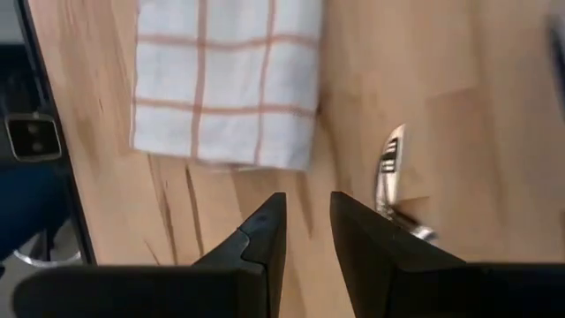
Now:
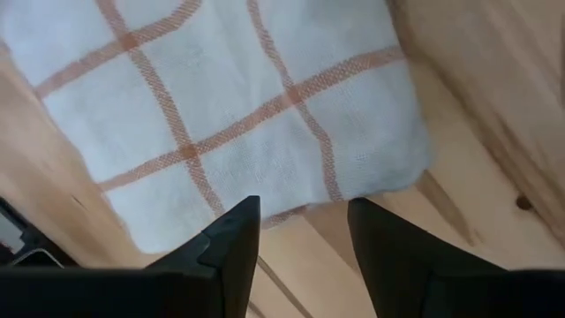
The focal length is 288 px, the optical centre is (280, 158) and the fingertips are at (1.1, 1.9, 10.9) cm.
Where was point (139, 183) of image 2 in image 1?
[162, 110]
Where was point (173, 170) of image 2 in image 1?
[185, 113]
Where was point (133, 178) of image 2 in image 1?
[161, 105]
